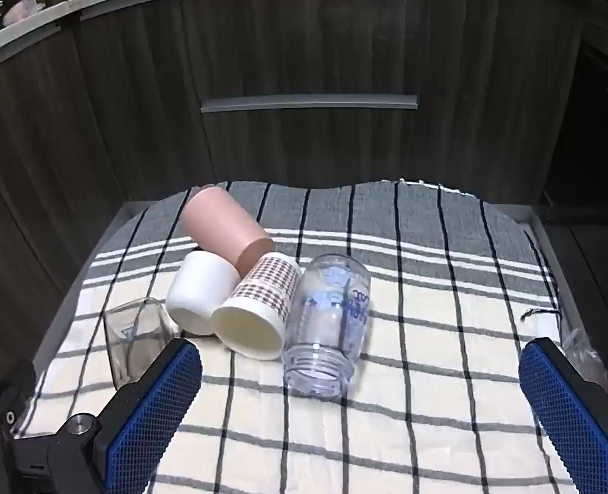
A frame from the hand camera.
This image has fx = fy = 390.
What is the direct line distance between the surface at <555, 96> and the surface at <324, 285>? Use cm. Estimated: 89.6 centimetres.
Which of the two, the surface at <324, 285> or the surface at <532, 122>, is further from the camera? The surface at <532, 122> is farther.
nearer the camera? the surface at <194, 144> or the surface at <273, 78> the surface at <273, 78>
